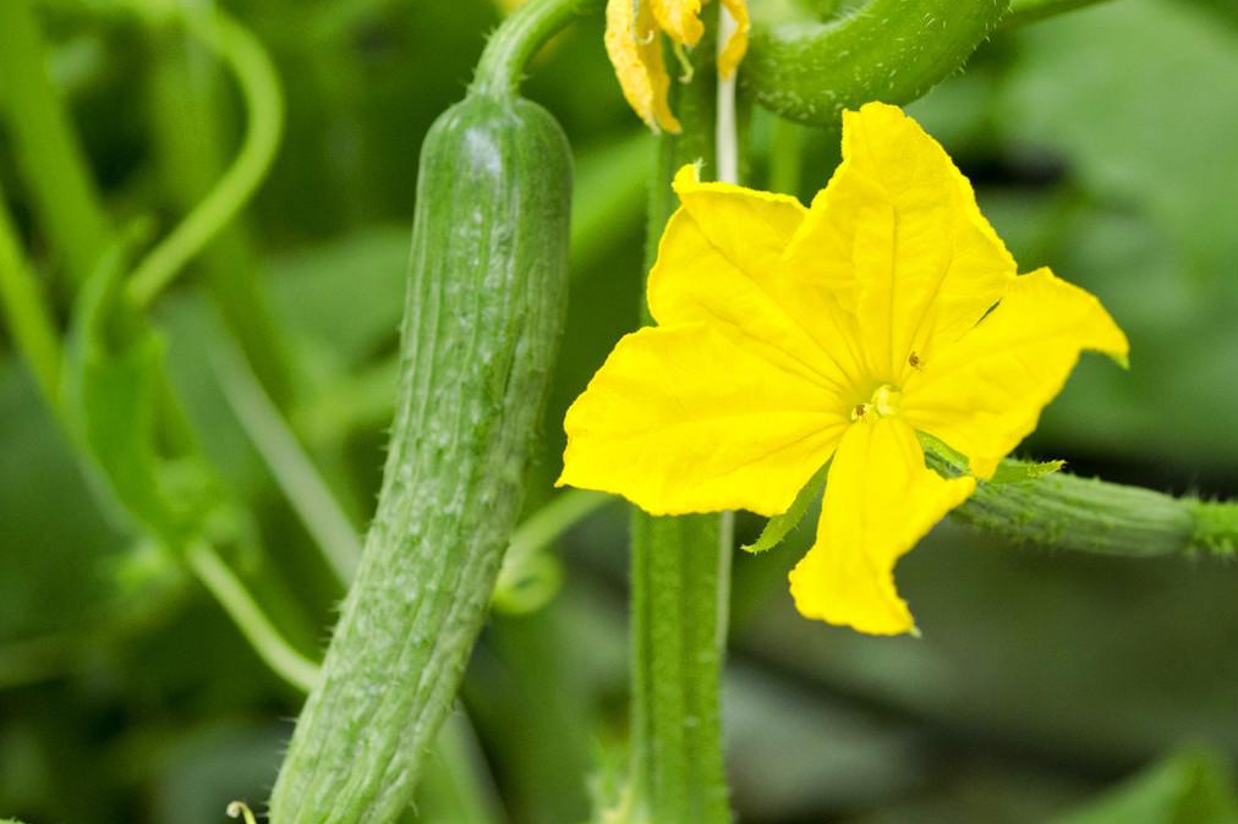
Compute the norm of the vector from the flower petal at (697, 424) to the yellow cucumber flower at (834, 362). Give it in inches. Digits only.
0.7
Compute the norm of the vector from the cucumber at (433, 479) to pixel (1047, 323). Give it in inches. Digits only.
3.0
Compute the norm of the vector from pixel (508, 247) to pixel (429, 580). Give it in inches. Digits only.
1.5
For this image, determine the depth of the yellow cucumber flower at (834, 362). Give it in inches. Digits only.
10.6
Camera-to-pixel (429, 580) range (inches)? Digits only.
11.2
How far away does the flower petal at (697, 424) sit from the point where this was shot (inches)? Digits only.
10.4
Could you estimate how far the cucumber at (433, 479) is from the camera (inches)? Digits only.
11.3
